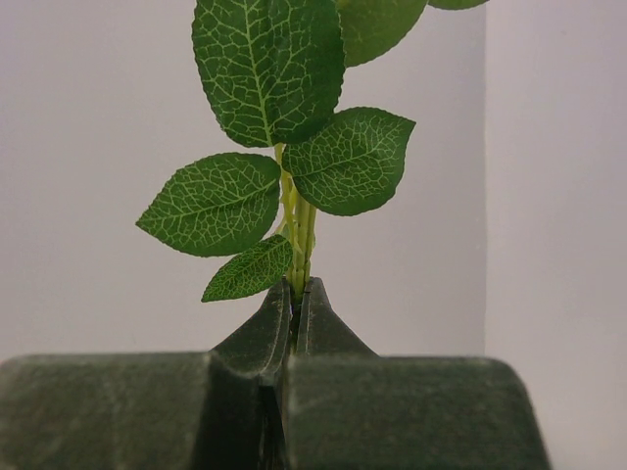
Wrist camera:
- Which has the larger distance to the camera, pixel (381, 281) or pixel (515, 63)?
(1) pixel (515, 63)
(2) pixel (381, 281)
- 2
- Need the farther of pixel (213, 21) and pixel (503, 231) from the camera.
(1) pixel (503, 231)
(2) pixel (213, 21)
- 1
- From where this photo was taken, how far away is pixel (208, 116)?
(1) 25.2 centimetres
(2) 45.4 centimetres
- 2
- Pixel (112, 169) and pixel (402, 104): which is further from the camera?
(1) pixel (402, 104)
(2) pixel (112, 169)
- 1
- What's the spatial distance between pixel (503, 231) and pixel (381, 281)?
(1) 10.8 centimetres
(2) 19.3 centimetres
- 2
